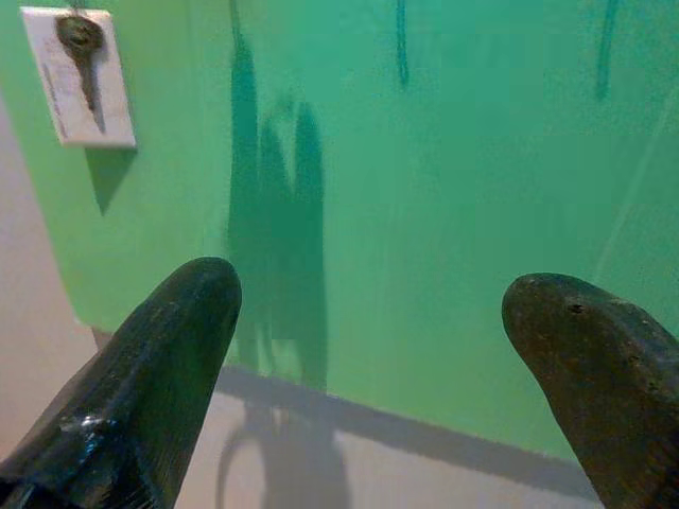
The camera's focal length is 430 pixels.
The offset in depth of pixel (547, 235) relative to pixel (602, 104) is 3.6cm.
The key near (80, 38) appears at a camera distance of 25.7cm.
Pixel (358, 298) lies at roughly 30.3cm from the camera.
